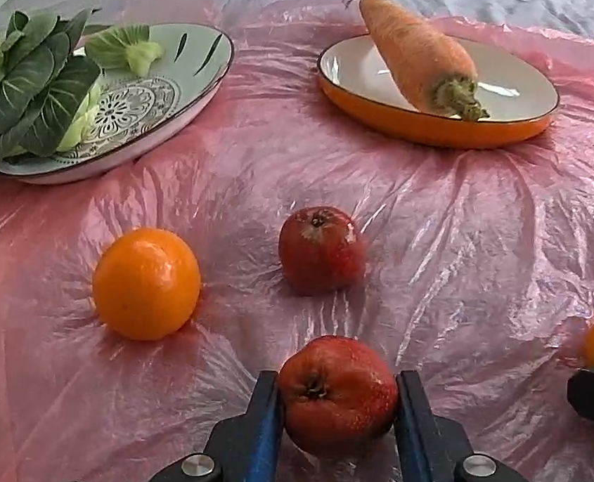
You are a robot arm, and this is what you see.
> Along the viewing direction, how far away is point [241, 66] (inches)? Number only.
11.8
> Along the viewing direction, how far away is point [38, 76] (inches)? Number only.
7.7
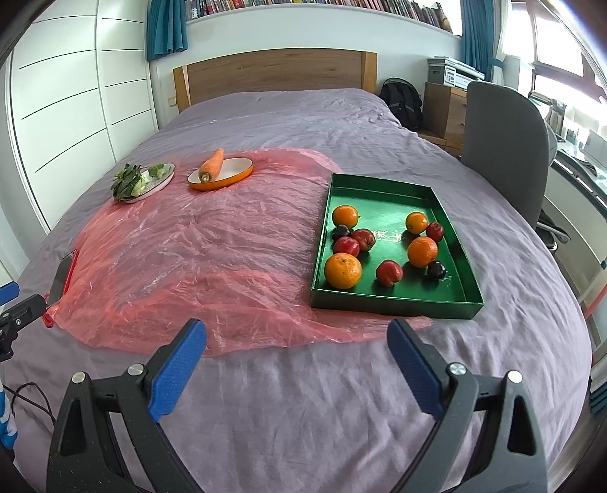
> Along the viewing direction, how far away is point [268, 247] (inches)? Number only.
12.8
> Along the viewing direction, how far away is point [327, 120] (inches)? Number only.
38.0
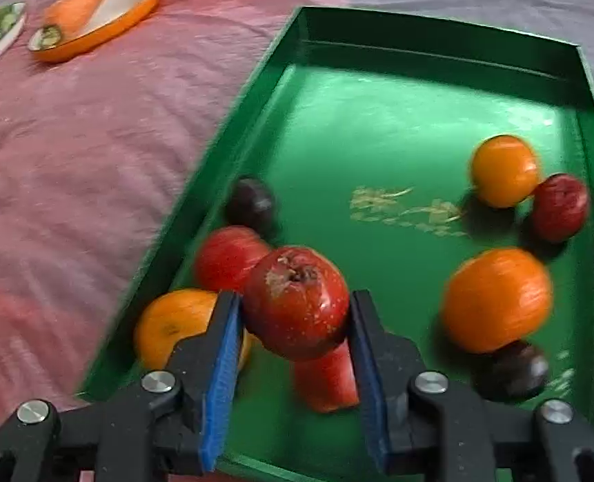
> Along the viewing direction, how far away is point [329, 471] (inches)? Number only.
6.0
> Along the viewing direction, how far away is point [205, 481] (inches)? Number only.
6.0
